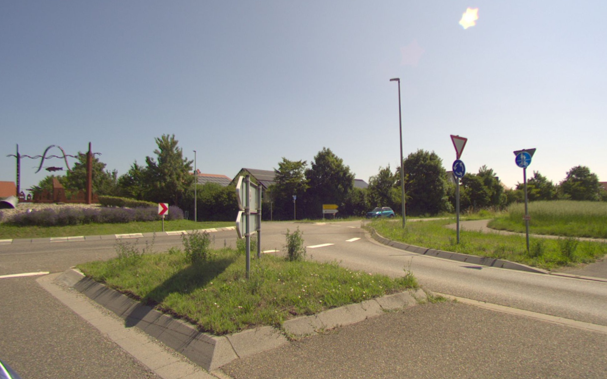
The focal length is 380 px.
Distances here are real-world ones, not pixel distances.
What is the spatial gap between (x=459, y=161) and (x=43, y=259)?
470 inches

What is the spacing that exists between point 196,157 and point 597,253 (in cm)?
3838

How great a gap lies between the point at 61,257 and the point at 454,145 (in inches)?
445

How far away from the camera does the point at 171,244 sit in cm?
1259

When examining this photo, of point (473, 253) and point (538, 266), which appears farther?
point (473, 253)

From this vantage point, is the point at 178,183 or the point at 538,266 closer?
the point at 538,266

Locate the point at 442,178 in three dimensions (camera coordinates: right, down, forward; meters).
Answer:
(22.70, -1.73, 61.18)

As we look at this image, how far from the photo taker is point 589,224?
695 inches

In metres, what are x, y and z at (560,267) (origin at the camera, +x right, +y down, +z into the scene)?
(5.84, 1.73, 8.49)

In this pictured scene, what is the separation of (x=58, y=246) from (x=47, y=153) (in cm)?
1340

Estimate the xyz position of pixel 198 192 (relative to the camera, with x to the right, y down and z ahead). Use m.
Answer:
(-13.39, 0.33, 48.53)

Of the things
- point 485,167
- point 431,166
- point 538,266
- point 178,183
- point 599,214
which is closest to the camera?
point 538,266

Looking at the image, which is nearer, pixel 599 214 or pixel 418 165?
pixel 599 214

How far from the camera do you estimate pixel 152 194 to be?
47969mm

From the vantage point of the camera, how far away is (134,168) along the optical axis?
5001cm

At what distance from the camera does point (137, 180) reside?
49293mm

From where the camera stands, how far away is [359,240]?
1510cm

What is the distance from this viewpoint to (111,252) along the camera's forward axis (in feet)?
33.6

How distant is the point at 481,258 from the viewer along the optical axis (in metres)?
9.63

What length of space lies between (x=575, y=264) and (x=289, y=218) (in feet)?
131

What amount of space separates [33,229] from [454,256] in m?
16.2

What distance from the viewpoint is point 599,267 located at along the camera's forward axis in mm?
8788

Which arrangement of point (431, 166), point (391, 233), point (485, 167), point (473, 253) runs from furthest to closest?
point (485, 167)
point (431, 166)
point (391, 233)
point (473, 253)
